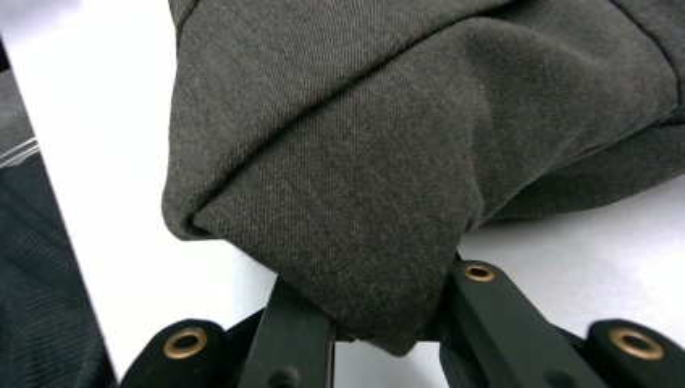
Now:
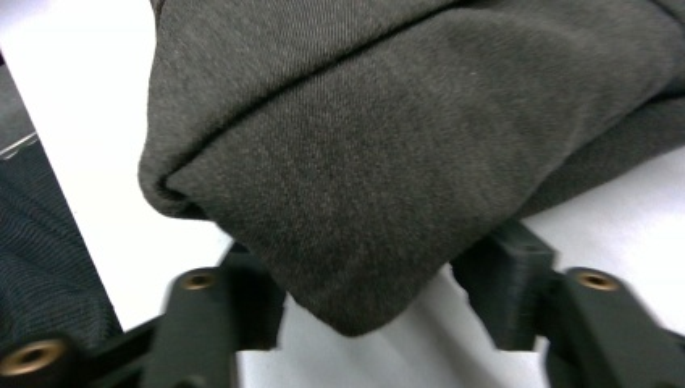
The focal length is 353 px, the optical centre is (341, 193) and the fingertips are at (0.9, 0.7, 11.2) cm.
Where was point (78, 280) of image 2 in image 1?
[76, 293]
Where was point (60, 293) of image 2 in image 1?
[59, 307]
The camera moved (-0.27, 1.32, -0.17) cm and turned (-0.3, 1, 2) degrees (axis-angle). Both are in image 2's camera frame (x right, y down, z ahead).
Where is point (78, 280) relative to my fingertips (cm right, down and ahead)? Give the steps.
In image 1: (76, 293)
Lens distortion: small
With the camera's turn undone = (76, 293) rotated by (0.3, -1, -2) degrees = (70, 302)
Shift in y = 302 - 280 = 22 px
Pixels from centre = 302 - 193 = 109 px
Depth = (focal length * move down - pixels from centre * move ahead) / shift = (353 * 1.32 - 109 * (-0.17)) / 22 = (465.96 - (-18.53)) / 22 = 484.49 / 22 = 22.0 cm
Right of the camera ~ -16.6 cm
Down from the camera ~ 5.5 cm
From the fingertips = (right, down, depth) - fingertips = (-16.6, 5.5, 22.0) - (0.9, 0.7, 11.2) = (-17.5, 4.8, 10.8) cm
Between the fingers? no
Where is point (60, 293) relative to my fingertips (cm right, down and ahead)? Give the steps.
In image 1: (59, 307)
Lens distortion: small
With the camera's turn undone = (59, 307) rotated by (0.3, -1, -2) degrees = (53, 317)
Shift in y = 317 - 293 = 24 px
Pixels from centre = 317 - 193 = 124 px
Depth = (focal length * move down - pixels from centre * move ahead) / shift = (353 * 1.32 - 124 * (-0.17)) / 24 = (465.96 - (-21.08)) / 24 = 487.04 / 24 = 20.3 cm
Right of the camera ~ -16.4 cm
Down from the camera ~ 5.8 cm
From the fingertips = (right, down, depth) - fingertips = (-16.4, 5.8, 20.3) - (0.9, 0.7, 11.2) = (-17.3, 5.1, 9.1) cm
Between the fingers? no
